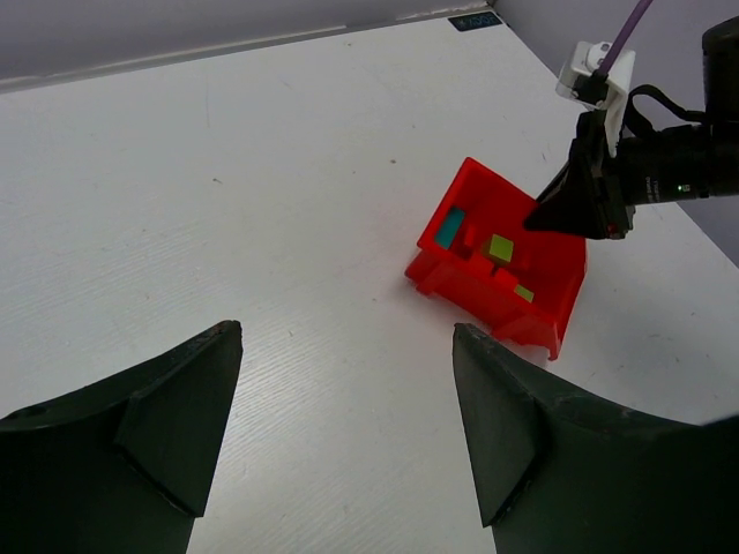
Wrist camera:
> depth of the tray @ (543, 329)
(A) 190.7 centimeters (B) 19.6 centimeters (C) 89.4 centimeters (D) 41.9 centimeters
(D)
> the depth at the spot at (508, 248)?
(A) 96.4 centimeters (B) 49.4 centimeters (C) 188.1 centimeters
(B)
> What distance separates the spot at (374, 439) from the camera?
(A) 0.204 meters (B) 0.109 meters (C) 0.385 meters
(C)
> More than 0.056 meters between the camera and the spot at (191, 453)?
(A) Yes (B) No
(A)
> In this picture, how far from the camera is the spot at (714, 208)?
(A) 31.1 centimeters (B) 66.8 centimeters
(B)
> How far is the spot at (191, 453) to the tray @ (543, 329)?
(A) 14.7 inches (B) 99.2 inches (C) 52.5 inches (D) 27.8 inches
(A)
